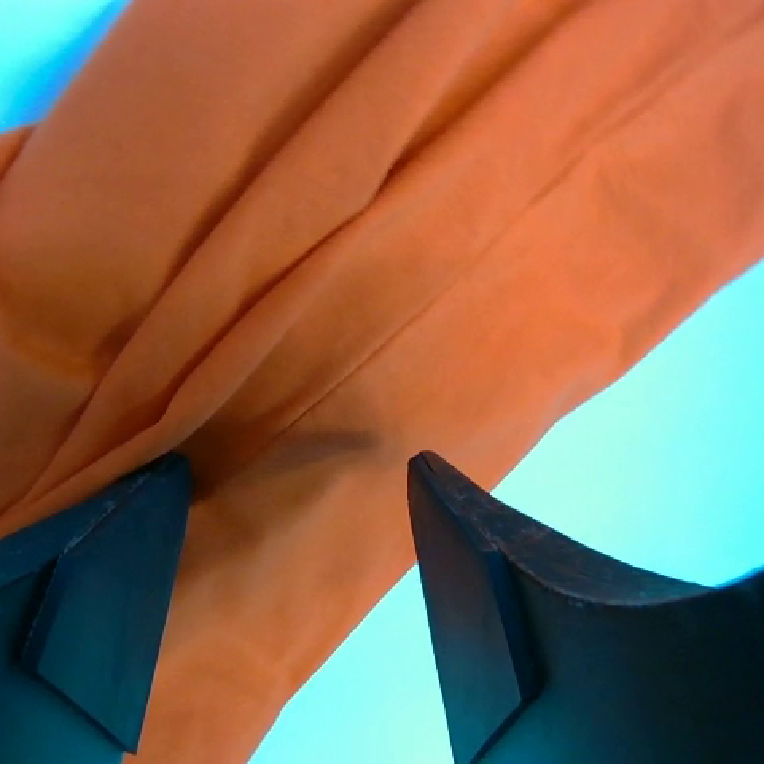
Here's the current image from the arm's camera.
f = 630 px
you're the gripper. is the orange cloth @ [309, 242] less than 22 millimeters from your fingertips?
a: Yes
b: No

b: No

